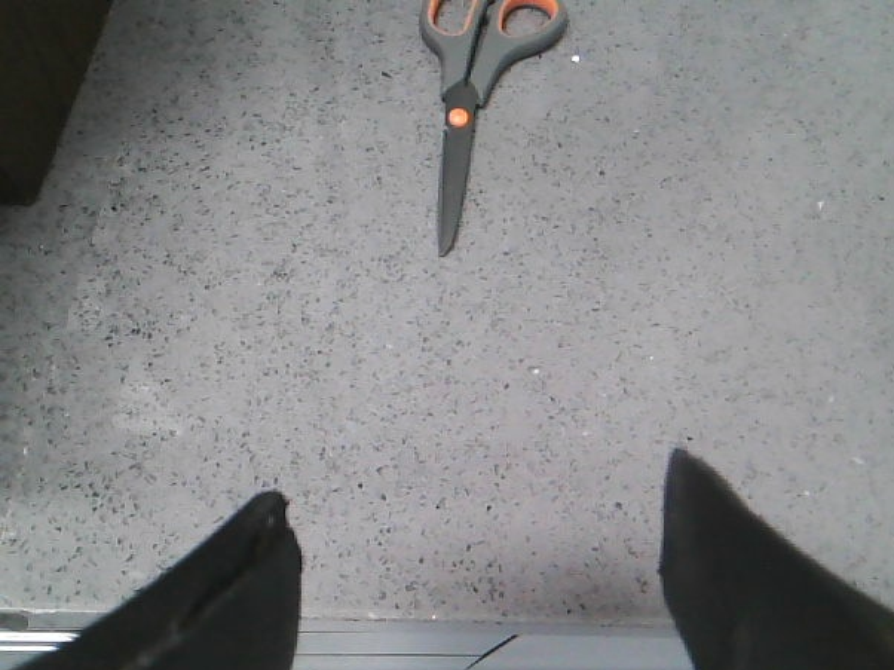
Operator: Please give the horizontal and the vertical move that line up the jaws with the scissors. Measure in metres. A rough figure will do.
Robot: 0.00 m to the left / 0.08 m up
